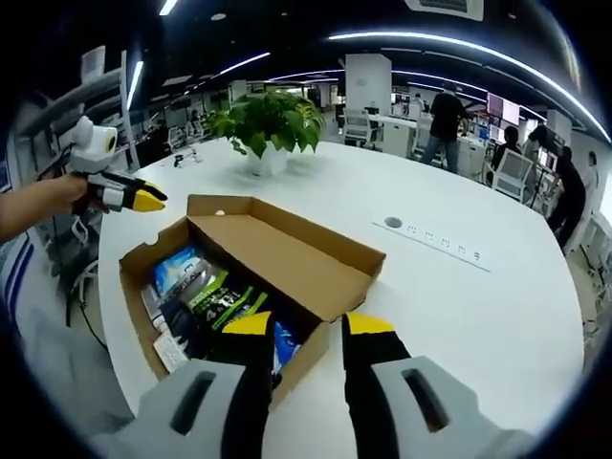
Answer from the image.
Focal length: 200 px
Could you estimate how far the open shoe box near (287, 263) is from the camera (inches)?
Close to 10.1 inches.

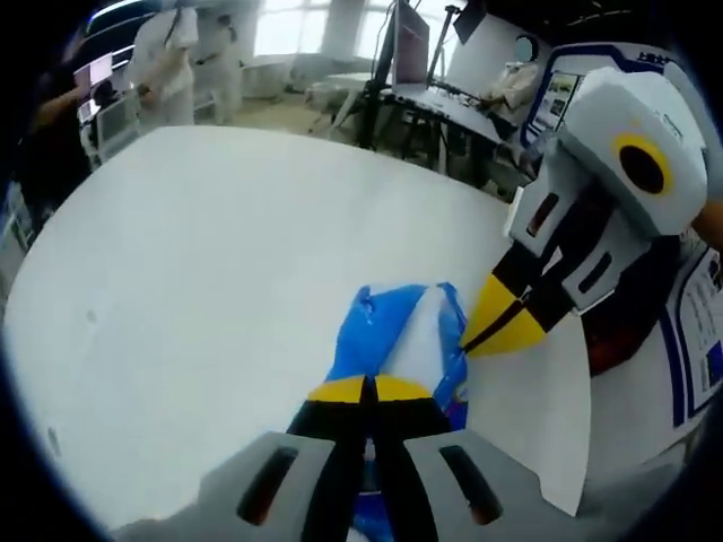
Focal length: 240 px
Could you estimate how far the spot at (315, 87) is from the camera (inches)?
Close to 62.6 inches.

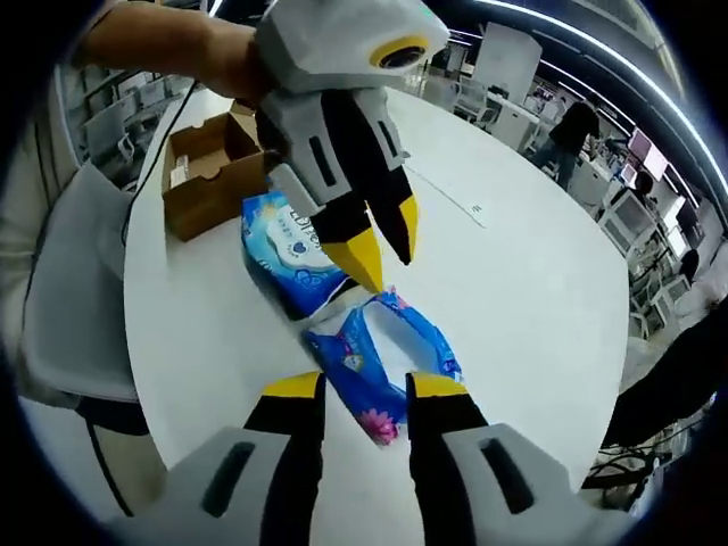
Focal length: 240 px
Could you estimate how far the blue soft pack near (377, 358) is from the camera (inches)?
Close to 6.9 inches.

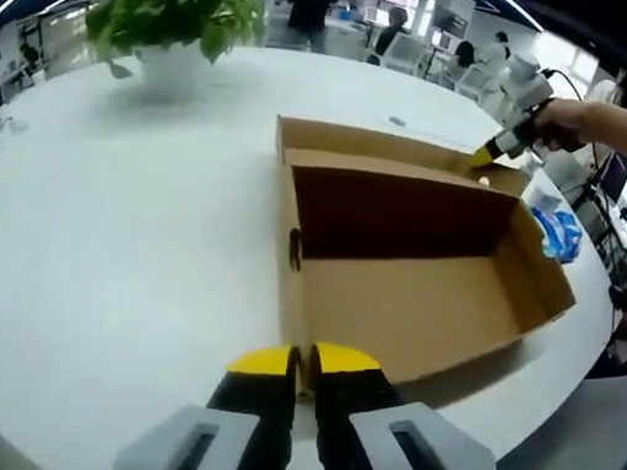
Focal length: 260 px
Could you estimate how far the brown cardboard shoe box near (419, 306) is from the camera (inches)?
Close to 8.4 inches.

